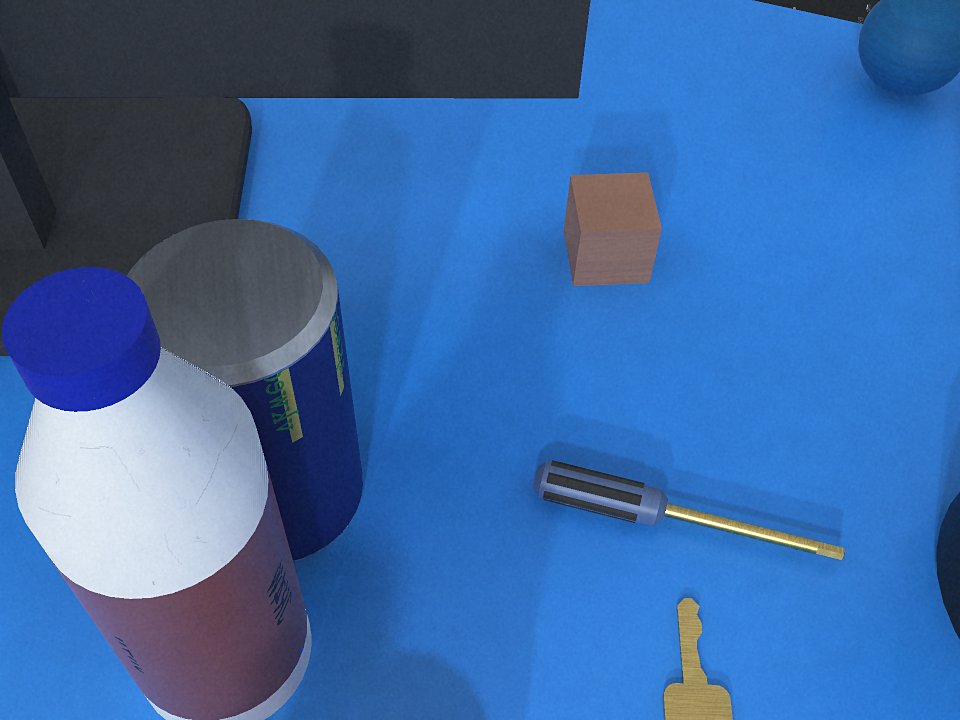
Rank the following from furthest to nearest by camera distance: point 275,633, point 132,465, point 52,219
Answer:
point 52,219, point 275,633, point 132,465

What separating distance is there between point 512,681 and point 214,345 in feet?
0.527

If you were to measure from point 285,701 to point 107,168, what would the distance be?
0.915ft

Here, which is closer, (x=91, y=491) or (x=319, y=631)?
(x=91, y=491)

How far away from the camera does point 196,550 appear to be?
0.830 feet

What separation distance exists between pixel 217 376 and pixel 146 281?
42mm

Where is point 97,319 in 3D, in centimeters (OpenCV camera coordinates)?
(-8.2, -0.9, 22.0)

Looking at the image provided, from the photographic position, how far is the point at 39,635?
368 millimetres

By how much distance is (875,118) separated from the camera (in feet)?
1.807

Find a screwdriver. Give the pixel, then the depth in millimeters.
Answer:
[649, 505], 390 millimeters

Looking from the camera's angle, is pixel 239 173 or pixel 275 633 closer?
pixel 275 633

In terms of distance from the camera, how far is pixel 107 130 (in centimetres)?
51.6

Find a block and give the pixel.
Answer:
(611, 229)

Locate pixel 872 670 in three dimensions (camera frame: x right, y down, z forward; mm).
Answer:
(140, 111, 368)

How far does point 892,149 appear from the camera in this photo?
536mm

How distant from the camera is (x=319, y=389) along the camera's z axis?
31.8 centimetres

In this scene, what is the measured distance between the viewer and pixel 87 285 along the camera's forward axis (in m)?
0.226

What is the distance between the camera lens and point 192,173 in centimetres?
49.9

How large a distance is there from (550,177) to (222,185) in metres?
0.161
